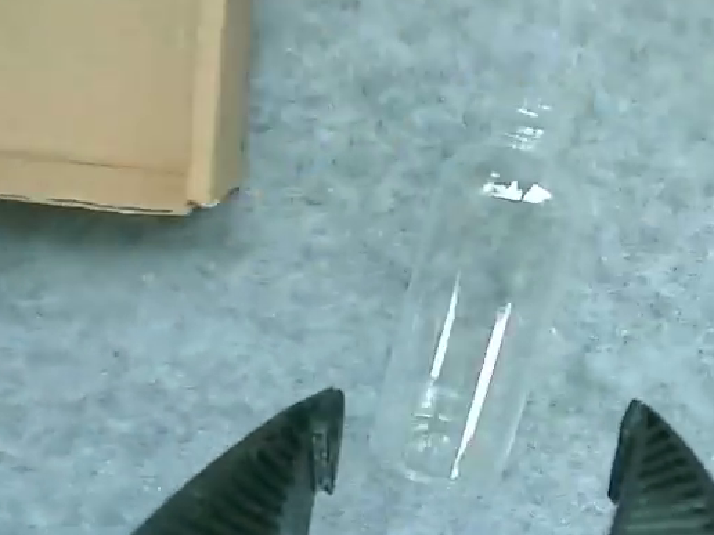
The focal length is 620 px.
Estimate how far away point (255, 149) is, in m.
0.185
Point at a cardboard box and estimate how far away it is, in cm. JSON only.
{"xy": [96, 73], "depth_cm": 17.7}
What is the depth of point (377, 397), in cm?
20.9
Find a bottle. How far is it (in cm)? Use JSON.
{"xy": [496, 250], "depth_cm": 19.5}
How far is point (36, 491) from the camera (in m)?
0.218
